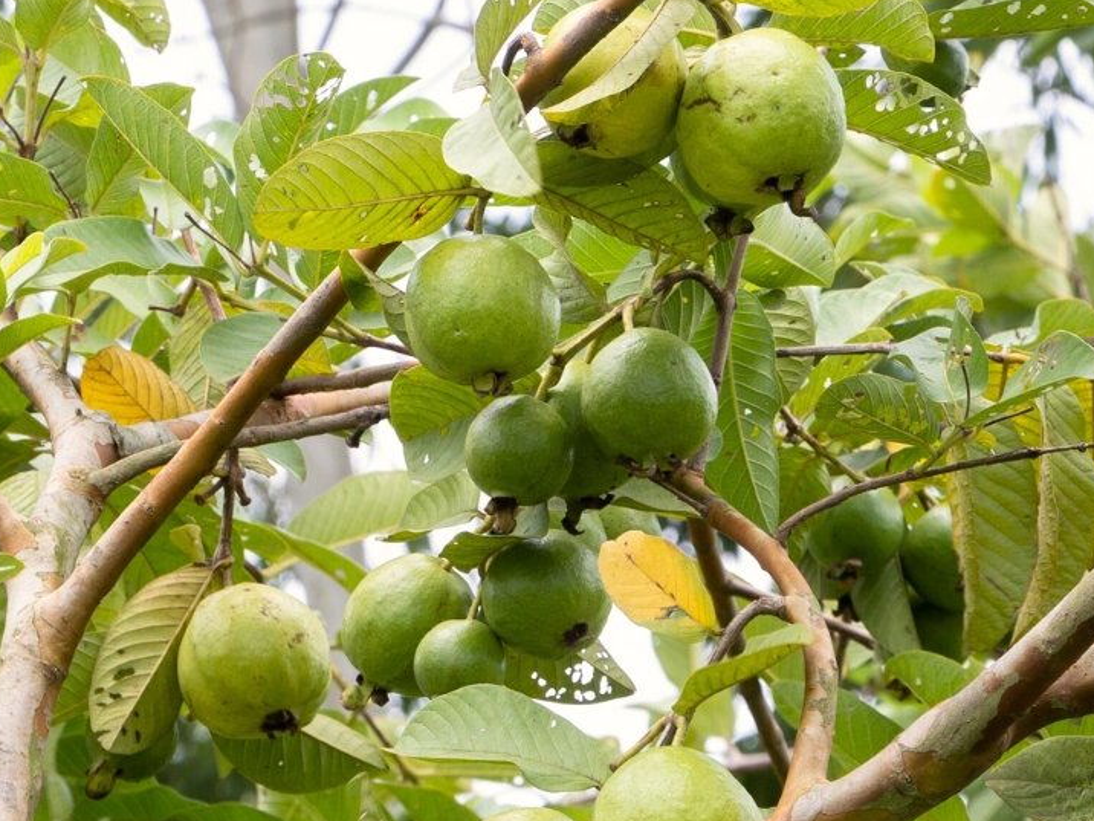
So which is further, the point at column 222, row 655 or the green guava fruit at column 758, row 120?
That would be the point at column 222, row 655.
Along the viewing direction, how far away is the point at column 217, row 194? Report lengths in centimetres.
Roughly 113.6 centimetres from the viewpoint.
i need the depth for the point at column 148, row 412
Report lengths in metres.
Maybe 1.205 metres.
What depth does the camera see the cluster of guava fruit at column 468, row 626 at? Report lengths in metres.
Roughly 1.108 metres.
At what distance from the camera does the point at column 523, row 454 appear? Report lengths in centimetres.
The point at column 523, row 454 sits about 101.8 centimetres away.
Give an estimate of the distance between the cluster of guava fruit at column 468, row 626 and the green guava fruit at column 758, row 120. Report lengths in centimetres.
24.5 centimetres
